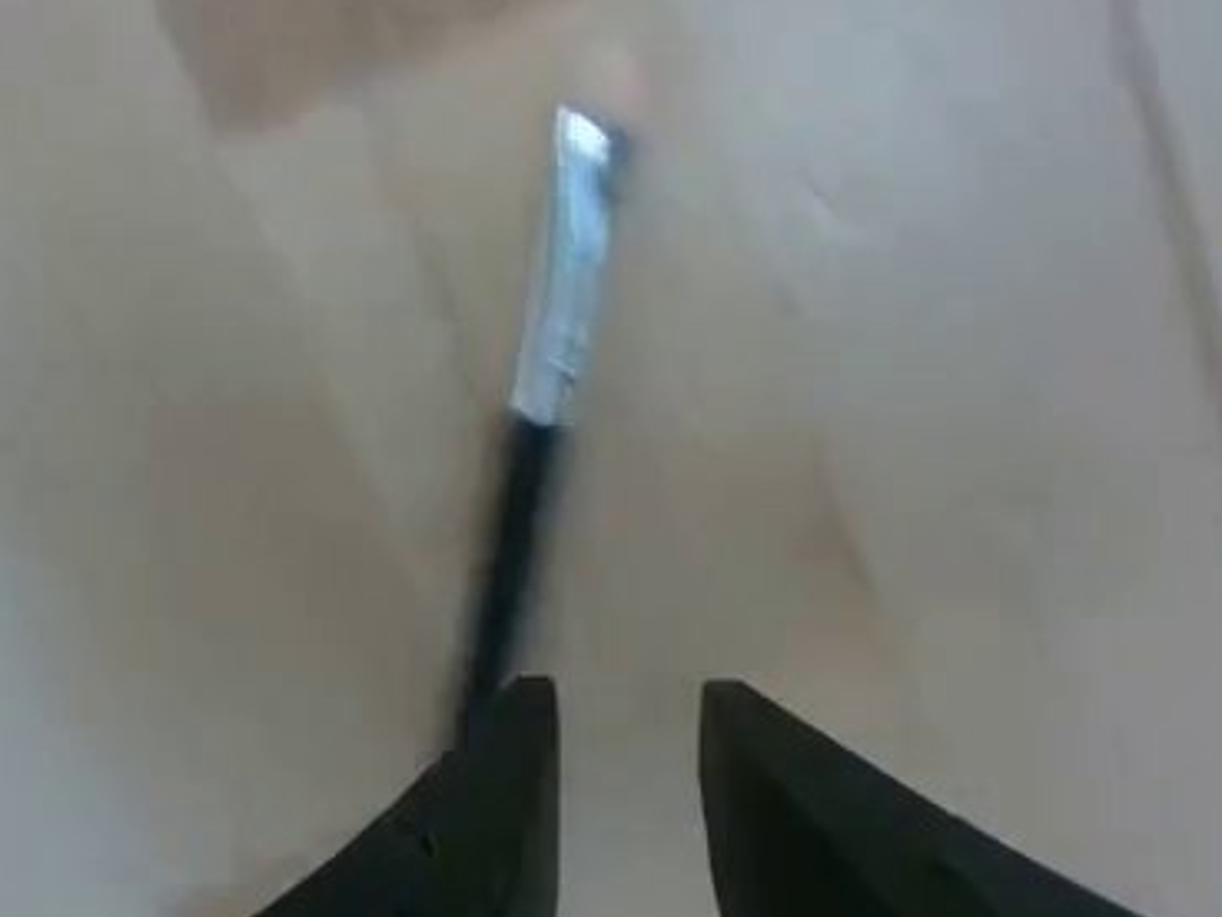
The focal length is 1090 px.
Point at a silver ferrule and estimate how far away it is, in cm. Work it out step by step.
Location: (592, 147)
Endpoints: (546, 424), (594, 119)
Span in the image = √((594 − 546)² + (424 − 119)²) = 309 px
Actual span ≈ 3.1 cm
Depth = focal length × actual span ÷ span in the image = 1090 × 3.1 ÷ 309 = 10.9 cm
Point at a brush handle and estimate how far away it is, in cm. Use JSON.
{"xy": [532, 440], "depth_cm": 11.5}
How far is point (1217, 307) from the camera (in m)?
0.11
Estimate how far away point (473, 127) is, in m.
0.11
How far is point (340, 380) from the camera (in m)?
0.11
